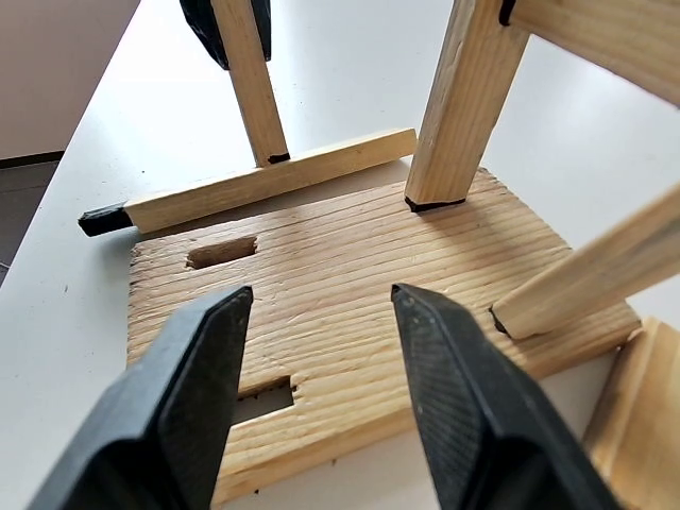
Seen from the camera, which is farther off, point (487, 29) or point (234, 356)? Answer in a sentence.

Comparing point (487, 29) with point (234, 356), the object at greater depth is point (487, 29).

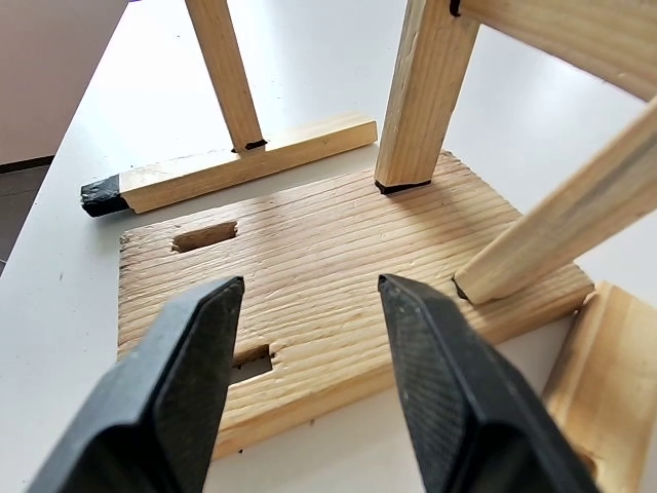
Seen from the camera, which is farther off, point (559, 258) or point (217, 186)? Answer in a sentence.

Comparing point (559, 258) with point (217, 186), the object at greater depth is point (217, 186).

